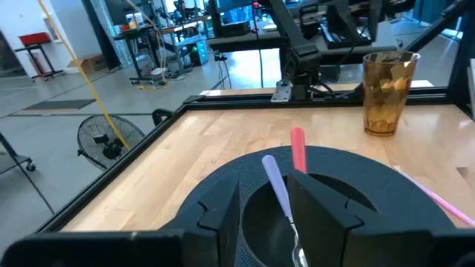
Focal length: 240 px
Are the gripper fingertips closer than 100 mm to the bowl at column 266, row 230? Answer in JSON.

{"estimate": false}

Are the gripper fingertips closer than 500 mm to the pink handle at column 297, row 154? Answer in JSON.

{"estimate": true}

